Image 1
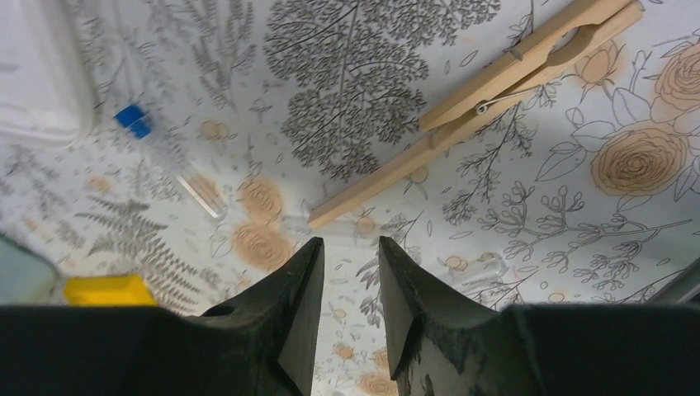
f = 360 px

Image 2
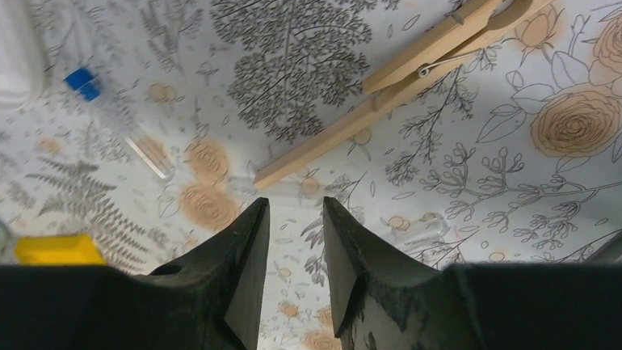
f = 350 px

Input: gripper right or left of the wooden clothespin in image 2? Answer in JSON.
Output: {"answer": "left"}
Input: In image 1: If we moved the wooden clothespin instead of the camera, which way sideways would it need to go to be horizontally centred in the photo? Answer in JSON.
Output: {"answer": "left"}
